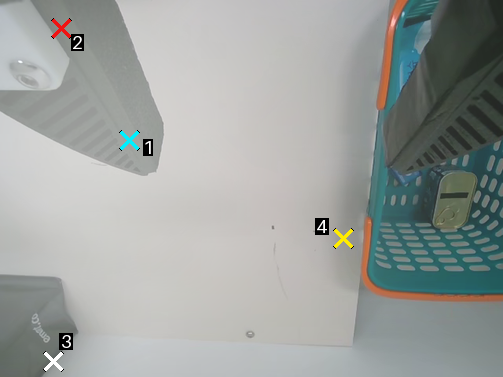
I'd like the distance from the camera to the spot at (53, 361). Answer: 496 millimetres
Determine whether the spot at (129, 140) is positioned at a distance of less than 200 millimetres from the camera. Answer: Yes
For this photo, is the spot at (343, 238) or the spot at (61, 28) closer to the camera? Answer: The spot at (61, 28)
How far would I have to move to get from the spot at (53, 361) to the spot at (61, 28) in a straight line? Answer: 605 millimetres
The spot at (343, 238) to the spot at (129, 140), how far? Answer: 382 millimetres
